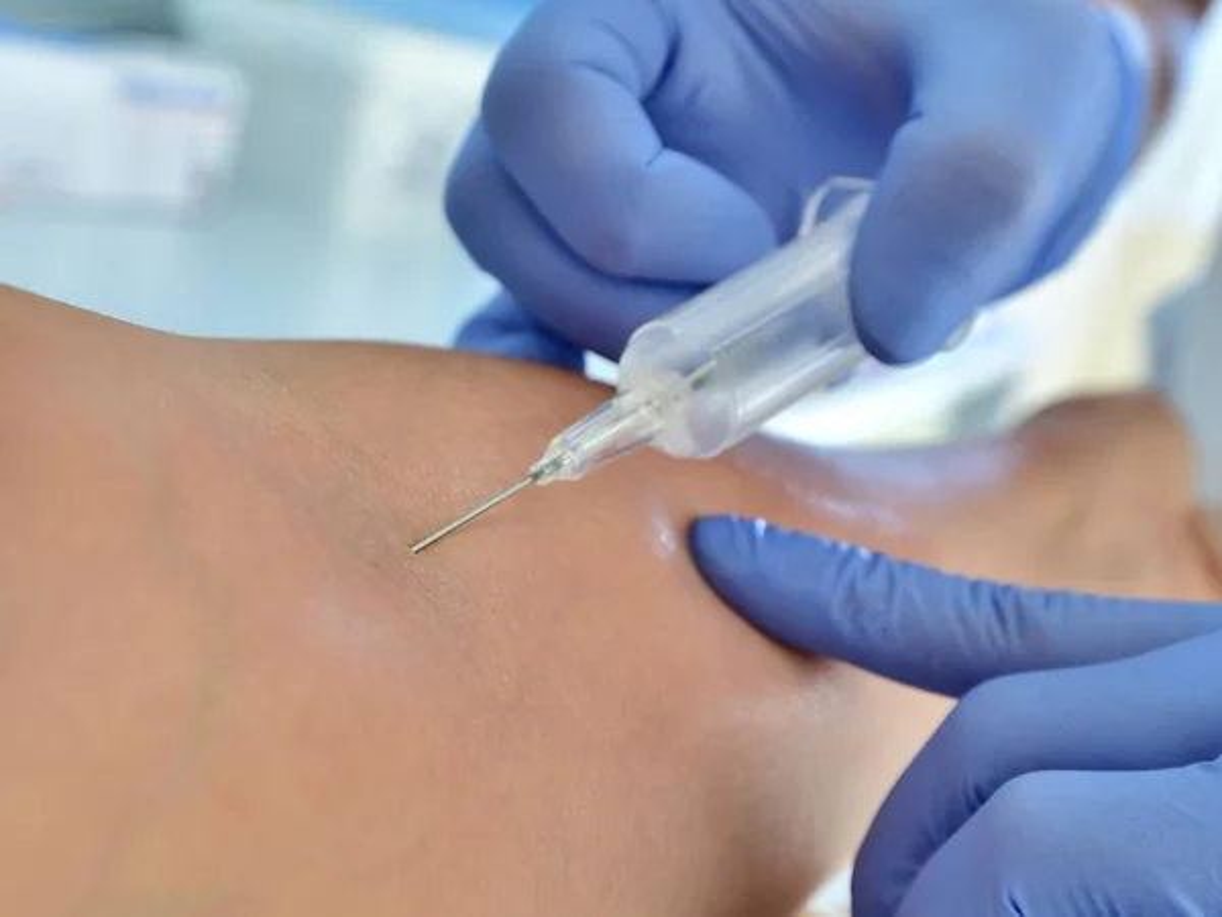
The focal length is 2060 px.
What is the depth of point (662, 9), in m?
0.347
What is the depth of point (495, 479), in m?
0.298
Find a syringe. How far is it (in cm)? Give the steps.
Location: (726, 355)
Edge pixels: (412, 551), (868, 200)
Apparent span = sqrt((868 - 412)**2 + (551 - 200)**2) = 575 px
True span ~ 8.6 cm
Depth = focal length * true span / apparent span = 2060 * 8.6 / 575 = 30.8 cm
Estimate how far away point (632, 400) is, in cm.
29.7
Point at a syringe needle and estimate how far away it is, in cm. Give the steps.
Location: (475, 512)
Edge pixels: (412, 553), (536, 475)
Apparent span = sqrt((536 - 412)**2 + (553 - 475)**2) = 146 px
True span ~ 2.0 cm
Depth = focal length * true span / apparent span = 2060 * 2.0 / 146 = 28.2 cm
